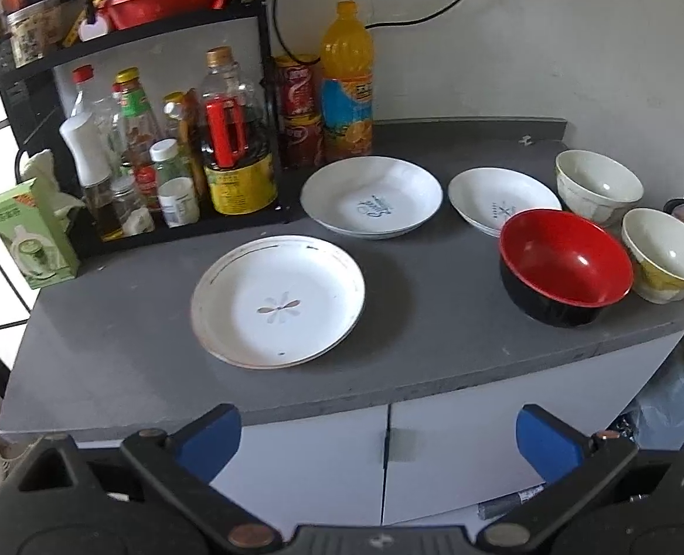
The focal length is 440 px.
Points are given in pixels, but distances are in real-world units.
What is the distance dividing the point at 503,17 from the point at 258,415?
728mm

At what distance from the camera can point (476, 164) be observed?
72.5 centimetres

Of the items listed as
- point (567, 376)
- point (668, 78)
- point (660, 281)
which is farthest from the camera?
point (668, 78)

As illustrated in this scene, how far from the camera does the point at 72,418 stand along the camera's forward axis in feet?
1.340

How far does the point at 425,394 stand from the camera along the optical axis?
0.444 m

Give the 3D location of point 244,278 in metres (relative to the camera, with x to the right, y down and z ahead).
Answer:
(-0.120, 0.000, 0.530)

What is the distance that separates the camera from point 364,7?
60.2 centimetres

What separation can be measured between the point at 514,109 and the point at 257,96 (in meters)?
0.512

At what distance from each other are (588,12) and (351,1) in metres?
0.464

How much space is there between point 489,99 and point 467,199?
26.8cm

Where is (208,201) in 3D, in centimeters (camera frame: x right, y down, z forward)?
(-20.1, -11.5, 62.8)

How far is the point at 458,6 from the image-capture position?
612 mm

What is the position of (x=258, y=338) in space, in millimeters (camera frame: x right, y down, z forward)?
(-92, 66, 470)

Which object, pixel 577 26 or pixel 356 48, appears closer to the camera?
pixel 356 48

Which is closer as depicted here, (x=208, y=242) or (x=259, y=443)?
(x=259, y=443)

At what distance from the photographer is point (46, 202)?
1.659 ft

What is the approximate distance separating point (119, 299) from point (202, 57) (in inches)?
15.55

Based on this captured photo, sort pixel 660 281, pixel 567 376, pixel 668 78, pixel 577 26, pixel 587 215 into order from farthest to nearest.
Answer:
1. pixel 668 78
2. pixel 577 26
3. pixel 587 215
4. pixel 567 376
5. pixel 660 281

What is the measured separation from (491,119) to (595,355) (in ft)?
1.646

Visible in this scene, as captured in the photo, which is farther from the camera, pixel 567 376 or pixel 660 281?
pixel 567 376

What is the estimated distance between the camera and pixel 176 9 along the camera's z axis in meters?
0.435

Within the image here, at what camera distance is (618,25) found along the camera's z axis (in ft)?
2.078

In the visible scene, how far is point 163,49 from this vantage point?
1.939ft
